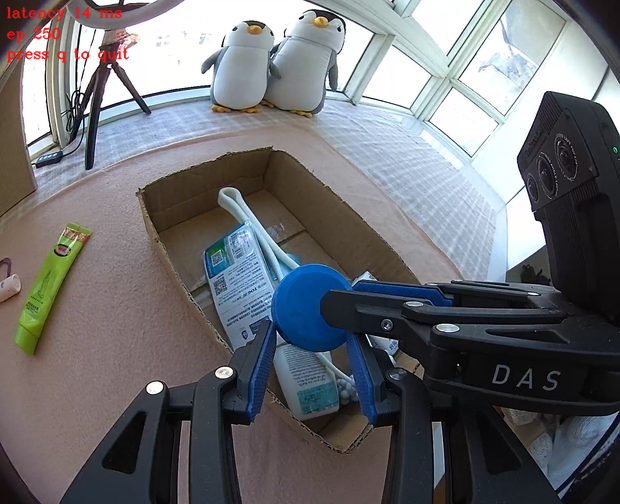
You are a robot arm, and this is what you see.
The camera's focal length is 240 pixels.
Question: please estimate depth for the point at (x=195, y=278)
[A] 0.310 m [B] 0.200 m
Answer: [B]

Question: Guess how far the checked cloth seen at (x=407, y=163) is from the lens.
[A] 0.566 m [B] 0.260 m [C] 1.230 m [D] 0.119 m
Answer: [A]

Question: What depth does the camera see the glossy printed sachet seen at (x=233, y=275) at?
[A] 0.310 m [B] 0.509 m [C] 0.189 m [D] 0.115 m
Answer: [C]

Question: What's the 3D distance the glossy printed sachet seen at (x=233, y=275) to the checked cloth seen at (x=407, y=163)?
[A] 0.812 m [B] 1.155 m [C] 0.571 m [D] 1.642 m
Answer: [C]

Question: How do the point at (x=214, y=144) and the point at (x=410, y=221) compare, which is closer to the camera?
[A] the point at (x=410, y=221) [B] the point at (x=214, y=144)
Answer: [B]

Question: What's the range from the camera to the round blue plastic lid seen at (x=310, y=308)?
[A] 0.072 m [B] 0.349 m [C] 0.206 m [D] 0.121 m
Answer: [D]

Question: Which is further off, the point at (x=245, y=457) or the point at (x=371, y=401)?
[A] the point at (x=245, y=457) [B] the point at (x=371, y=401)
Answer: [A]

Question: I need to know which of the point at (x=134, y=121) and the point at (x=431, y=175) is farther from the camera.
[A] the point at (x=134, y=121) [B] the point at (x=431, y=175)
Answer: [B]

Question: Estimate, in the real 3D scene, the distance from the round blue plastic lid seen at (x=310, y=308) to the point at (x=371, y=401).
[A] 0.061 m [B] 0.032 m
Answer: [A]

